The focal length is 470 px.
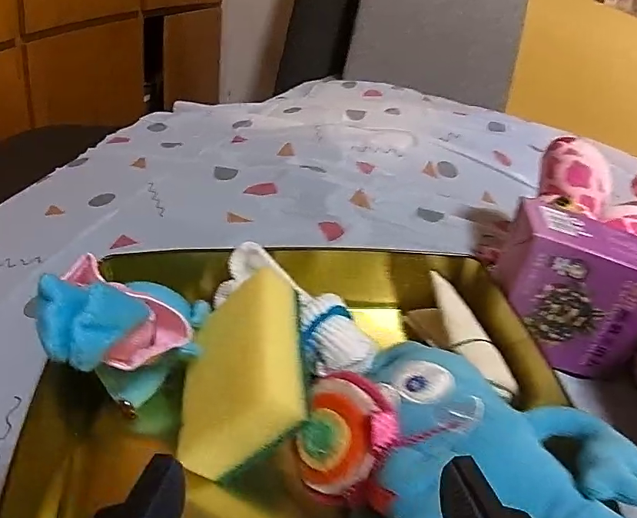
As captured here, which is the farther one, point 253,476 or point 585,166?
point 585,166

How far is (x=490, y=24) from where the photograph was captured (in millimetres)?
912

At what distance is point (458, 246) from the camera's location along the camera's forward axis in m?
0.445

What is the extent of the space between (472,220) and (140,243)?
34.2cm

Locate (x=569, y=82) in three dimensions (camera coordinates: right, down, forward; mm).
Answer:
(539, -405, 875)

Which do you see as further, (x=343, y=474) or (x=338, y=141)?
(x=338, y=141)

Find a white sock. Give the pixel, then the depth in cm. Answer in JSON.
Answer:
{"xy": [337, 330], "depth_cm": 26.8}

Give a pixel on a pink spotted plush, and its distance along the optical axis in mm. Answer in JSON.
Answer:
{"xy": [578, 172], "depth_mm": 364}

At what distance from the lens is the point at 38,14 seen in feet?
2.401

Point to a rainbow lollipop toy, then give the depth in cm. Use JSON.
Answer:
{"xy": [337, 438], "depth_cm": 19.3}

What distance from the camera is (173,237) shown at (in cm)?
42.5

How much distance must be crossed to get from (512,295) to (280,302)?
6.17 inches

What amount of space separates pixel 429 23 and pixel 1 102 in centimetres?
90.5

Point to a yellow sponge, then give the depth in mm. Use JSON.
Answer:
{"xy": [242, 373], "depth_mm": 215}

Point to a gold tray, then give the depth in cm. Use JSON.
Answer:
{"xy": [69, 454], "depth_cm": 22.3}

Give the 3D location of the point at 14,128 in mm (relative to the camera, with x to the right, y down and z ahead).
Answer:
(-595, -286, 778)

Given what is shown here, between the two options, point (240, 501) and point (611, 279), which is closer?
point (240, 501)

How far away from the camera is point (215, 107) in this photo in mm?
761

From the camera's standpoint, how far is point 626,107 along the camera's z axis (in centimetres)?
83.7

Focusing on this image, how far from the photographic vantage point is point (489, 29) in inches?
36.06

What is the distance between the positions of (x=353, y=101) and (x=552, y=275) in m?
0.606

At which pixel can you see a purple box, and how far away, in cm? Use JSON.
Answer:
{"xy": [583, 292], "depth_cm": 28.1}

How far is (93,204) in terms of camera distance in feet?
1.564
